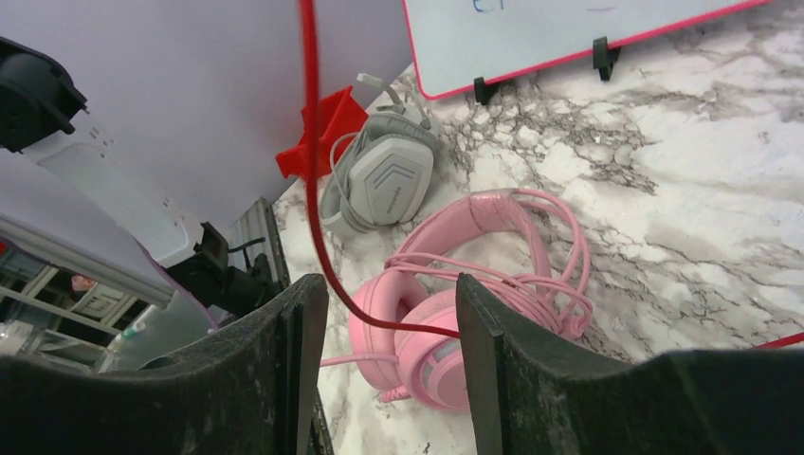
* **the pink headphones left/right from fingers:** 9 millimetres right.
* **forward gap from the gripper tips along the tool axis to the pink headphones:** 31 millimetres.
